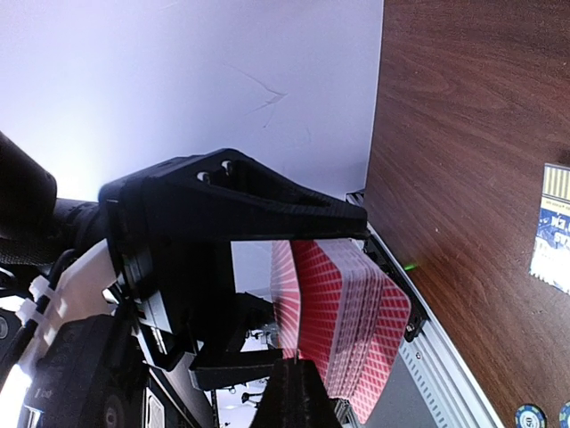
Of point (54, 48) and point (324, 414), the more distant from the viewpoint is point (54, 48).
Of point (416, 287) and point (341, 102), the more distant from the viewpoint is point (341, 102).
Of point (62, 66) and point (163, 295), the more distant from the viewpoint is point (62, 66).
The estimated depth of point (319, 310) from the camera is 10.2 centimeters.
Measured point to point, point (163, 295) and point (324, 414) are 8.0 centimeters apart.
